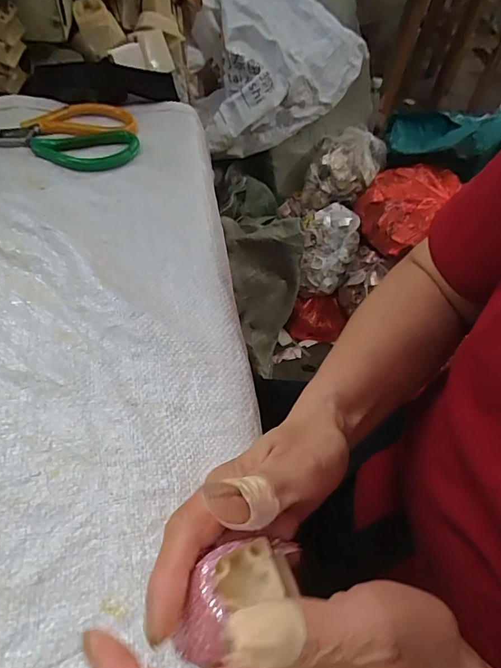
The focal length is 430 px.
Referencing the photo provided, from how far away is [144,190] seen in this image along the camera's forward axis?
42.6 cm

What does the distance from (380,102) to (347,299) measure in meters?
0.883

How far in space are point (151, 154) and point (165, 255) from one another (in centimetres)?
14.5

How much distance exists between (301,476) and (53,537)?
6.05 inches

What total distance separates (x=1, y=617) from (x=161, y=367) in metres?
0.171

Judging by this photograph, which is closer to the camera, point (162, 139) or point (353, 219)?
point (162, 139)

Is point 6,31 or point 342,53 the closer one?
point 6,31

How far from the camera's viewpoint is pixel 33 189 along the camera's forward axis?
0.407 m

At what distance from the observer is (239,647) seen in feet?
0.364

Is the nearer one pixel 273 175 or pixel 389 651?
pixel 389 651

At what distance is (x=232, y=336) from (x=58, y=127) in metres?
0.303

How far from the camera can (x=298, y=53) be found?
3.892 feet

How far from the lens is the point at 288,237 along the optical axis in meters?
0.990

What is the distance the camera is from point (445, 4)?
7.537 feet

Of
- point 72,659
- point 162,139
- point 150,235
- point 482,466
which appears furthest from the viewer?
point 162,139

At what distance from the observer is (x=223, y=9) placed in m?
1.142

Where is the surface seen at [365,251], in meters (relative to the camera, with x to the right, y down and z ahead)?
(0.300, -0.208, 1.190)

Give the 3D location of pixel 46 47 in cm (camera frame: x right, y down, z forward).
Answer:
(-21.9, -30.1, 50.5)

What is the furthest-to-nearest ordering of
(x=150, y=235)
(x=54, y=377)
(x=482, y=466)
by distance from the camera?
(x=150, y=235) → (x=54, y=377) → (x=482, y=466)

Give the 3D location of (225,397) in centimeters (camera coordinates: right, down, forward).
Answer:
(-1.8, 4.6, 29.7)

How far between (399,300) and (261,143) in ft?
3.431

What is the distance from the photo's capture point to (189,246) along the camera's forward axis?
1.279 feet

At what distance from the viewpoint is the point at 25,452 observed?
258mm
